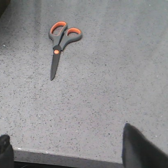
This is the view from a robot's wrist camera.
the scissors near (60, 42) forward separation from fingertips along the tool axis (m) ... 0.37
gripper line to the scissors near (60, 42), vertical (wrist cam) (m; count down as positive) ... -0.02
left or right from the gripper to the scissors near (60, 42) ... left
